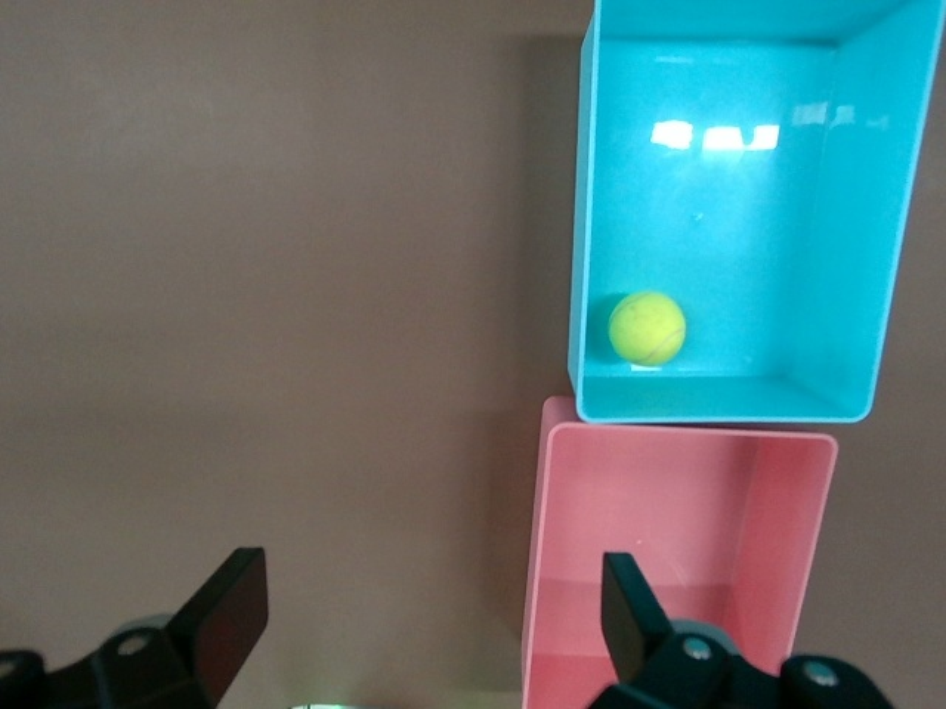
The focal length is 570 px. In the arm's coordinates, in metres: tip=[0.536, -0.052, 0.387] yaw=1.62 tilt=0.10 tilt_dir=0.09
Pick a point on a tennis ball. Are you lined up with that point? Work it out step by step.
Tennis ball: at (648, 324)
Where the gripper would land: (458, 334)
Offset right in the image ~ 0.160 m
Offset up in the image ~ 0.016 m
Image right, in the arm's axes = (cos(yaw), sin(yaw)) = (cos(1.62), sin(1.62)) = (-0.049, 0.999)
Image up, in the arm's axes = (-sin(yaw), cos(yaw)) = (-0.999, -0.049)
Move = offset right * image right + offset up * image up = 0.160 * (-0.049, 0.999) + 0.016 * (-0.999, -0.049) = (-0.024, 0.159) m
Target = tip + move = (0.536, -0.052) + (-0.024, 0.159) = (0.512, 0.107) m
Distance to move = sqrt((-0.024)**2 + 0.159**2) = 0.161 m
Lined up (within 0.02 m)? 0.161 >= 0.02, so no
